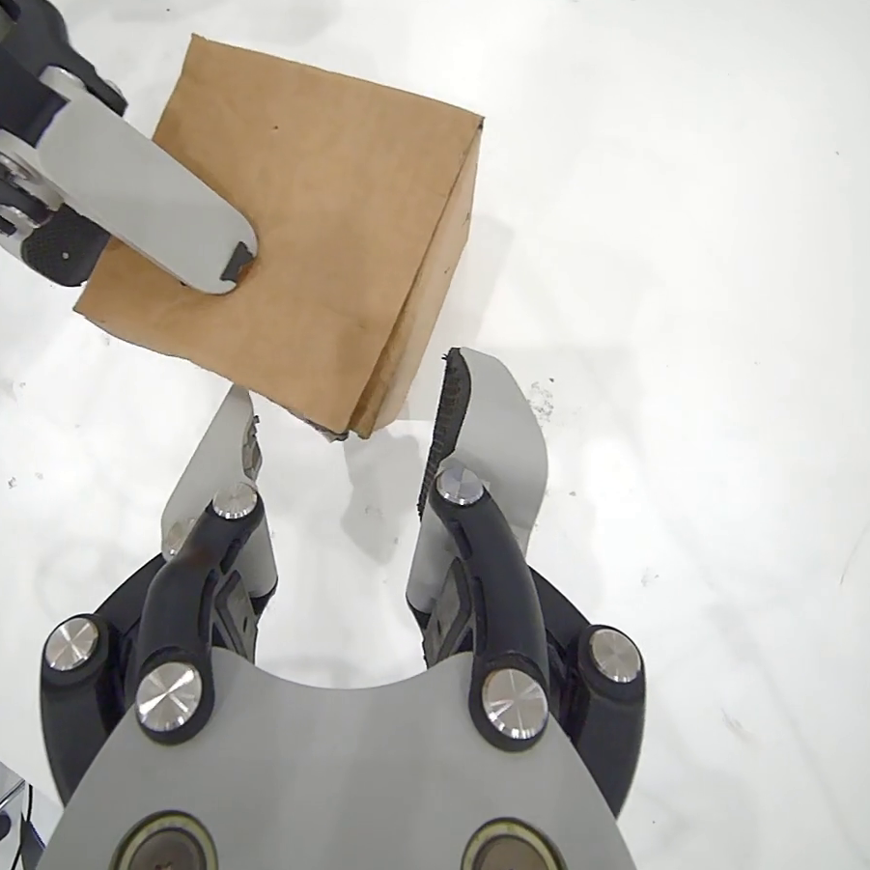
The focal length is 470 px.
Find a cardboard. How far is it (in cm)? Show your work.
Location: (351, 181)
Endpoints: (229, 378), (359, 80)
Size in the image = sqrt((359 - 229)**2 + (378 - 80)**2) = 325 px
Physical size ~ 8.2 cm
Distance = focal length * physical size / size in the image = 470 * 8.2 / 325 = 11.9 cm
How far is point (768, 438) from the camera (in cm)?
15.6
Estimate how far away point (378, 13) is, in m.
0.19
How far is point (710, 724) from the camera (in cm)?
15.8
